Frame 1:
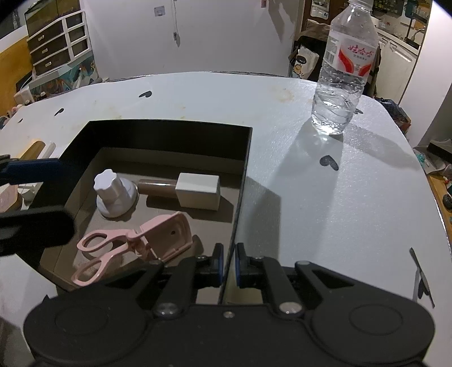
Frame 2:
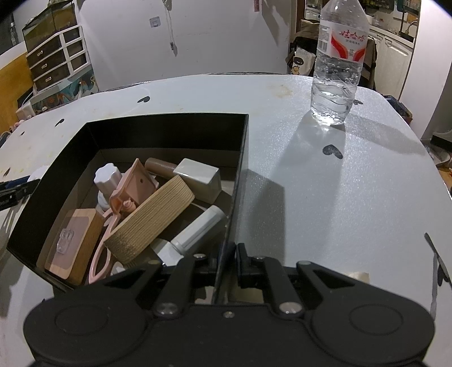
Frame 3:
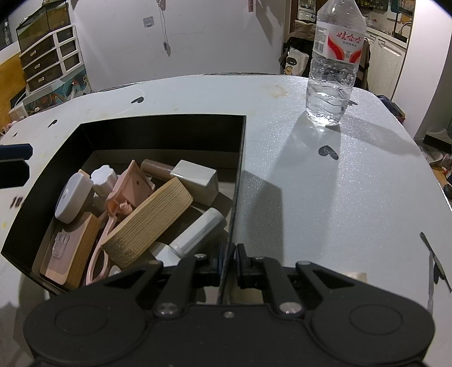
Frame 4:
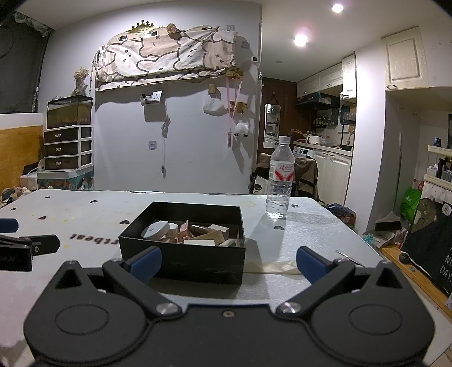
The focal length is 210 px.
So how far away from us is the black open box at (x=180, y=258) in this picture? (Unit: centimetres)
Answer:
28.7
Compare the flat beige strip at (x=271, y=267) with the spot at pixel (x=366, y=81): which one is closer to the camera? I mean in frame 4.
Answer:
flat beige strip at (x=271, y=267)
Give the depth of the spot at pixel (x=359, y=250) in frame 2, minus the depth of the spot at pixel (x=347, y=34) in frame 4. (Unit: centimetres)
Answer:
-100.8
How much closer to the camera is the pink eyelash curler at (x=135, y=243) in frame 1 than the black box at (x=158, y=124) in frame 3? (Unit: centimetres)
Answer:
3.9
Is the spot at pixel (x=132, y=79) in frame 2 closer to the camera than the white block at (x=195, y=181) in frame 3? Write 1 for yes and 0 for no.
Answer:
0
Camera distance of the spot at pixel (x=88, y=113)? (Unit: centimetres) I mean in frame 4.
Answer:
110.0
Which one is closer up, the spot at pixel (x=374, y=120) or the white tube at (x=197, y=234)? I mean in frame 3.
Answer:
white tube at (x=197, y=234)
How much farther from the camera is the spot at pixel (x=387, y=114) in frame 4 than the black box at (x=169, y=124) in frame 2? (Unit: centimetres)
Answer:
102.6
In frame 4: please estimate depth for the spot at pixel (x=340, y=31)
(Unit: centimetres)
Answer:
117.4
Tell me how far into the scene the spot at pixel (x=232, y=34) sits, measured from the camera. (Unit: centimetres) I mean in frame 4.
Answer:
104.4
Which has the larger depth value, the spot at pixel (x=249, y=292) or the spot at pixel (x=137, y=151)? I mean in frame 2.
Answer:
spot at pixel (x=137, y=151)
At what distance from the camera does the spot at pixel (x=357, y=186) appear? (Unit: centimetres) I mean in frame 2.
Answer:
20.4
